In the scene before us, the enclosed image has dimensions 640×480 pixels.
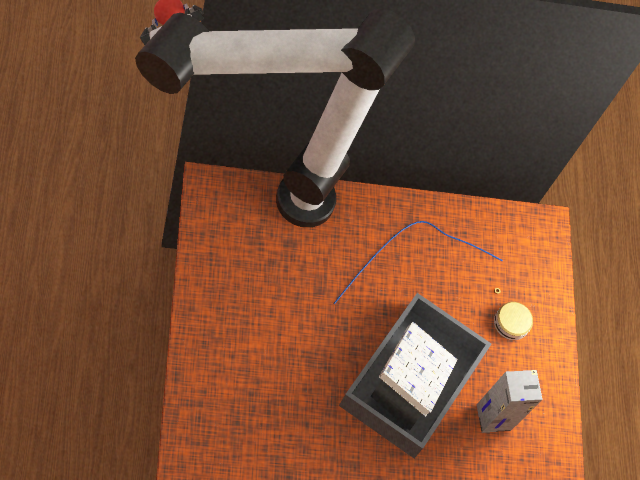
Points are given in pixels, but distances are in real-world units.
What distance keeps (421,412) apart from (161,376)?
105.8 cm

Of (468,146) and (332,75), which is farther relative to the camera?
(468,146)

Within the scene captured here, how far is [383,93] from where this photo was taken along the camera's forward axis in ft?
10.07

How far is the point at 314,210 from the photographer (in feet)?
10.08

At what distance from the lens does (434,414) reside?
9.653 feet

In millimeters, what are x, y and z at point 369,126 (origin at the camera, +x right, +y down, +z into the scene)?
(119, -272, 3201)

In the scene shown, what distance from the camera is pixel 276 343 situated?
9.680 feet

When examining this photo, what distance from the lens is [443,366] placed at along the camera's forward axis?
9.614 feet

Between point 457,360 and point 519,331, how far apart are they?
0.16 meters

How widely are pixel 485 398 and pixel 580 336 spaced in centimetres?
112.4

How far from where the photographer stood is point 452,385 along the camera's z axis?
2980 mm

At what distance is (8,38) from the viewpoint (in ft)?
13.27

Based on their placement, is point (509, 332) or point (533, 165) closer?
point (509, 332)

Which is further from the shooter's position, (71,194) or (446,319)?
(71,194)

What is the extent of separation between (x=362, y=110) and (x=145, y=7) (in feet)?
5.61

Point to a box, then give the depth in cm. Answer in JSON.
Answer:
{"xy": [509, 401], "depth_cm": 276.8}

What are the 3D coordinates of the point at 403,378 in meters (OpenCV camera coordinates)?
(0.177, 0.294, 2.837)

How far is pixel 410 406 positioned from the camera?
9.369 ft
